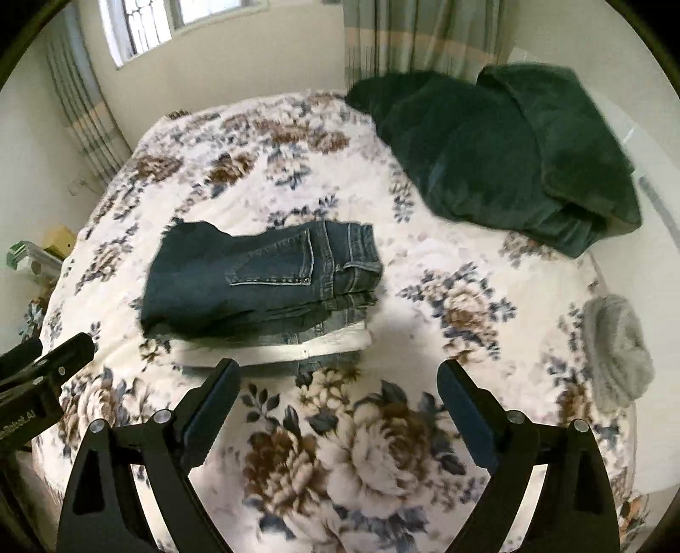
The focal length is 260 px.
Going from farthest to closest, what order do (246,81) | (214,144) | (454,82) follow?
1. (246,81)
2. (214,144)
3. (454,82)

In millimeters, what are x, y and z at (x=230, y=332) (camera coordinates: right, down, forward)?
(-137, 56, 303)

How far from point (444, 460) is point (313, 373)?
25.0 cm

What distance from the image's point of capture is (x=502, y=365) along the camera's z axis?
1.255 feet

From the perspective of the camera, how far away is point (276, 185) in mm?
603

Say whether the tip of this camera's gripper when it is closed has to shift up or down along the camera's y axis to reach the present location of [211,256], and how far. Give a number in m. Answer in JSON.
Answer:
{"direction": "up", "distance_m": 0.082}

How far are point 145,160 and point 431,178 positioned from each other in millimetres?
1053

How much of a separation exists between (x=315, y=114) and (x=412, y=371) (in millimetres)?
882

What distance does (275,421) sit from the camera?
0.347 meters

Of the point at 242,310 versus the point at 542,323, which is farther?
the point at 542,323

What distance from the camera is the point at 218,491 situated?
0.277m

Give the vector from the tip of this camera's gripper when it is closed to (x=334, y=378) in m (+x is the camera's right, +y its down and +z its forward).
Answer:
(-0.009, 0.103, 0.254)

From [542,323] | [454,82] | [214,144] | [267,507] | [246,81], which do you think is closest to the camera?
[267,507]

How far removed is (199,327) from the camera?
28.2 cm

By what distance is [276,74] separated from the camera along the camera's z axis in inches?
38.36

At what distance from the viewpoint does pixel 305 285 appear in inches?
11.27

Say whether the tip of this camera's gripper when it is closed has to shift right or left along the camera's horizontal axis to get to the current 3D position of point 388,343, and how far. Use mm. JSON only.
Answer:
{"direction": "right", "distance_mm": 77}

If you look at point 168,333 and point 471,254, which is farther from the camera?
point 471,254

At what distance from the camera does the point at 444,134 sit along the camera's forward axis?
50.5 centimetres

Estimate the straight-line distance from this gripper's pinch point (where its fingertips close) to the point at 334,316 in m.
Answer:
0.204

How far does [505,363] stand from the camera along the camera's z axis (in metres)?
0.385

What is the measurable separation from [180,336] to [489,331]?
1.630 ft

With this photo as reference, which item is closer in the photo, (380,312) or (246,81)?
(380,312)

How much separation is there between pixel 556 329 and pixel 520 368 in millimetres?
147

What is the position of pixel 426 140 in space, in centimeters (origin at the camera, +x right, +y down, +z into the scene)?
(21.0, -35.4, 53.5)

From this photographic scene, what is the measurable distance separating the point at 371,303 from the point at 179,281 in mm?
253

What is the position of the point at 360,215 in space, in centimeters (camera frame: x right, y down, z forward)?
(4.5, -15.5, 55.0)
